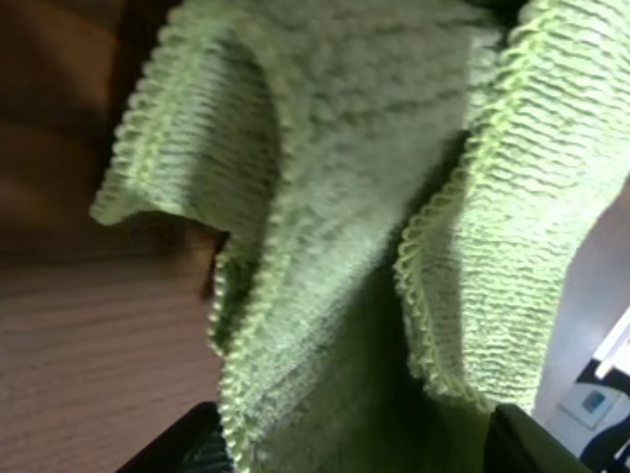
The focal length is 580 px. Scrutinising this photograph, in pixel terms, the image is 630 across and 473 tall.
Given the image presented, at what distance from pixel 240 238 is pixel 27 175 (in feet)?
0.10

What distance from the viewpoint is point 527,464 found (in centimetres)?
7.2

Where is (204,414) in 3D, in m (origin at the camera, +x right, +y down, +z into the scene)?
(-0.016, 0.027, 0.088)

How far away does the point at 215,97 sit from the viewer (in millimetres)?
74

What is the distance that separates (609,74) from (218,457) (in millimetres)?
95

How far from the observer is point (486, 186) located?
0.10 m

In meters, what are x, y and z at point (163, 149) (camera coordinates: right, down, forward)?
(-0.020, -0.012, 0.079)

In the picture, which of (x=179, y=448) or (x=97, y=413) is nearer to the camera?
(x=179, y=448)

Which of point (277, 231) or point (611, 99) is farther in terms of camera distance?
point (611, 99)

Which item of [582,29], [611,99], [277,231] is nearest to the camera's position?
[277,231]

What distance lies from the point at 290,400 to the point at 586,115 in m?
0.07

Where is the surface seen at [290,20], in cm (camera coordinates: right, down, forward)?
(-0.3, -2.3, 6.1)

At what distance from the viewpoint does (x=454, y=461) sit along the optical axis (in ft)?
0.34

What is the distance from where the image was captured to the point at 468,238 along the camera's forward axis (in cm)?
10.0

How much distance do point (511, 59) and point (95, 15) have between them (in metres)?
0.06

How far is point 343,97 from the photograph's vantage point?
0.07 m

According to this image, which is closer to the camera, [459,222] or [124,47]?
[124,47]

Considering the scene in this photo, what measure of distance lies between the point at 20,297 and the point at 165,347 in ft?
0.12

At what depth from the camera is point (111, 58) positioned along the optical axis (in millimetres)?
75

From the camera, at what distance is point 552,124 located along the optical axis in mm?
96

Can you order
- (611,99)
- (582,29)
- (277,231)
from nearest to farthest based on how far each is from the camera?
(277,231) → (582,29) → (611,99)

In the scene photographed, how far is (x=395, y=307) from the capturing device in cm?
10.5
